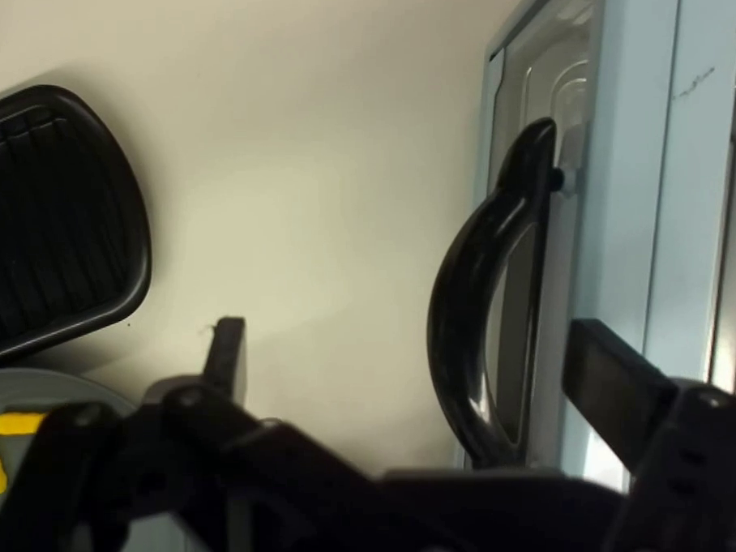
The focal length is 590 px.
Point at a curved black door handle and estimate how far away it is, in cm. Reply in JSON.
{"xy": [514, 208], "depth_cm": 19.1}
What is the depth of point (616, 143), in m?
0.170
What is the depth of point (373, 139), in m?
0.376
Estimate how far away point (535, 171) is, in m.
0.189
